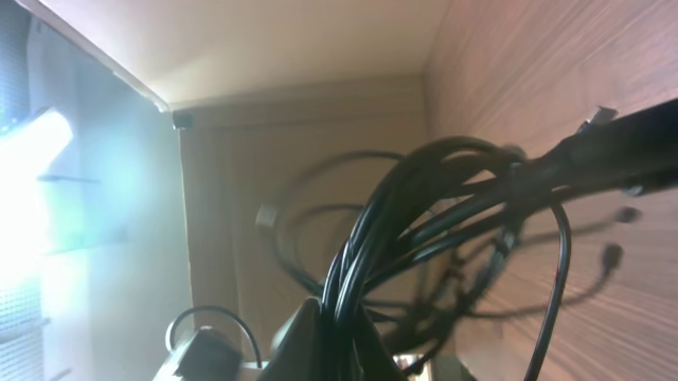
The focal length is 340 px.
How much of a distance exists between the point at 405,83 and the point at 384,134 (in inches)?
6.29

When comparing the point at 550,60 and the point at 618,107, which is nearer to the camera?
the point at 618,107

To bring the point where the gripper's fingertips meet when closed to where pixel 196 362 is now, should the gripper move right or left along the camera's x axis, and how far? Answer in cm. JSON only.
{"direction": "left", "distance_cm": 8.8}

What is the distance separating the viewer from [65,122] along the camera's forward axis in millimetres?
2005

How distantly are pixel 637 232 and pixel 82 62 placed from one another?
3.223 metres

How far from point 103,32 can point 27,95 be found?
1983 mm

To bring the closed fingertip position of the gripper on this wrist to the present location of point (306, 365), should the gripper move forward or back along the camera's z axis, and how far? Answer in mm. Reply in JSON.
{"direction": "back", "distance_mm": 35}

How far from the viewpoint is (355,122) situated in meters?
0.986

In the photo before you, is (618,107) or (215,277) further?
(215,277)

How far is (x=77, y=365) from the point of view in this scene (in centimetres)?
217.7

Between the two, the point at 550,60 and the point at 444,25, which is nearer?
the point at 550,60

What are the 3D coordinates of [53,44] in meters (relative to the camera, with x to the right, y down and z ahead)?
(-1.899, -0.977, 2.292)

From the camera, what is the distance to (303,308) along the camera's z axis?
0.275ft

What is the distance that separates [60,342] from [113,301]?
369 mm

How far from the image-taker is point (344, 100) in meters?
0.991

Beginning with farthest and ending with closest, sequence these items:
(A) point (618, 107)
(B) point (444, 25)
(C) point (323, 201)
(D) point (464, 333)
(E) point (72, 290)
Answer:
(E) point (72, 290)
(C) point (323, 201)
(D) point (464, 333)
(B) point (444, 25)
(A) point (618, 107)

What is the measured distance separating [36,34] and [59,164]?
0.831 metres

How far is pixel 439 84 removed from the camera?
2.725 feet

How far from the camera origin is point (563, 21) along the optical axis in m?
0.366

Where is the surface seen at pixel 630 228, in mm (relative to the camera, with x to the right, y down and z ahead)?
(264, 34, 304)

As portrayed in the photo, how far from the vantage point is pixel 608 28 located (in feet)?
1.009

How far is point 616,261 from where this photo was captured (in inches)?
12.83

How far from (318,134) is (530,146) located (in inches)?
24.78

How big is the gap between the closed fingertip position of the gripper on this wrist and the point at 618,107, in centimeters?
34.8

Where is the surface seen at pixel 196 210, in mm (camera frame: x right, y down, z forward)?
(-416, 61, 1028)

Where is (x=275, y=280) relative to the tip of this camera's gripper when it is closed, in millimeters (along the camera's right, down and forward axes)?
(-171, 229, 898)

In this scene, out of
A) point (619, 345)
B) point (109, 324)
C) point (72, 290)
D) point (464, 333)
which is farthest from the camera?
point (109, 324)
